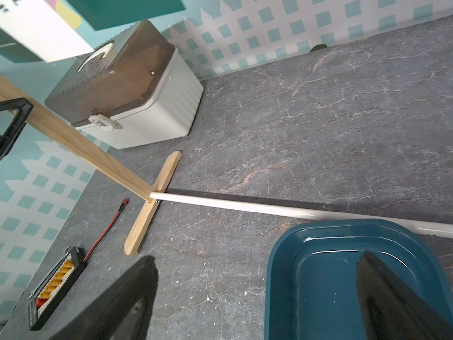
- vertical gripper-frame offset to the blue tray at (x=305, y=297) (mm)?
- You need 192mm down.
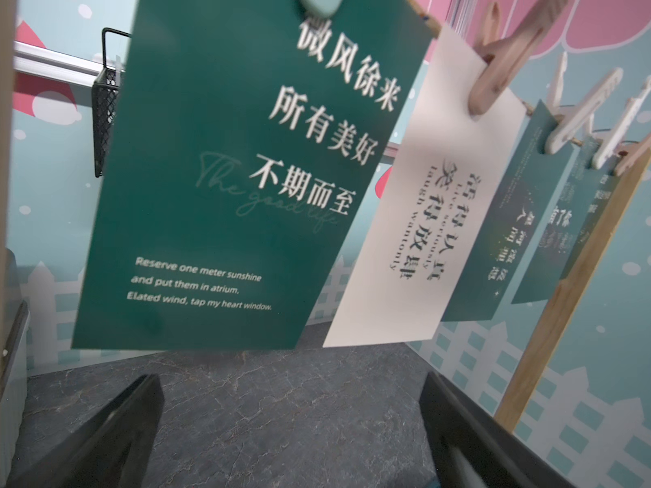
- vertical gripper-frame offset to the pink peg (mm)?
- You need 100mm up.
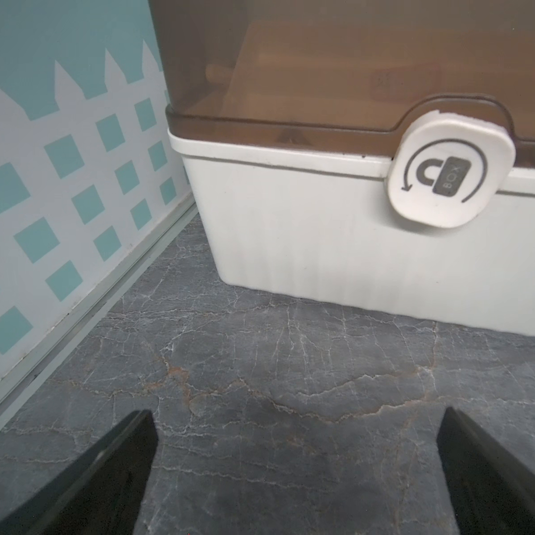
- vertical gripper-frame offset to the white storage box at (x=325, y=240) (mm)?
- You need 12mm up.
